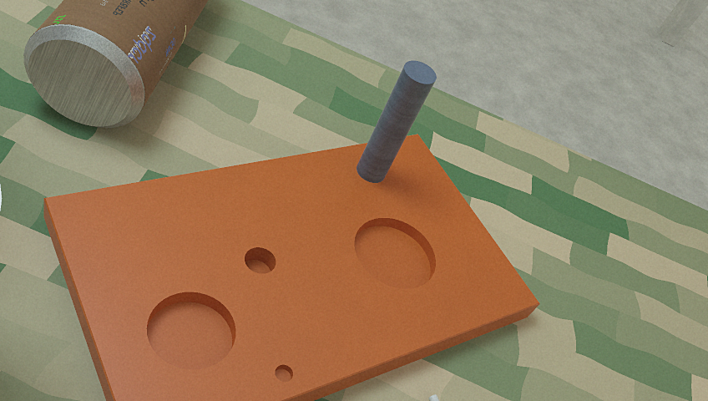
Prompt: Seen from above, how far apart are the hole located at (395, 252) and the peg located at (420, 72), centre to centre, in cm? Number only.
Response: 5

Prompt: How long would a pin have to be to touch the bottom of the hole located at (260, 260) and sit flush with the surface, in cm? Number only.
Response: 1

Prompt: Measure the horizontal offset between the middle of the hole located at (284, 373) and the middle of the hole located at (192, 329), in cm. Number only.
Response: 4

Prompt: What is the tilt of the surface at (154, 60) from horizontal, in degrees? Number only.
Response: 67

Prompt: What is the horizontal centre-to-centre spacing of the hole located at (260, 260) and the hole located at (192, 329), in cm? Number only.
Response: 4

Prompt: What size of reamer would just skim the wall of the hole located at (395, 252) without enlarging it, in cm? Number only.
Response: 4

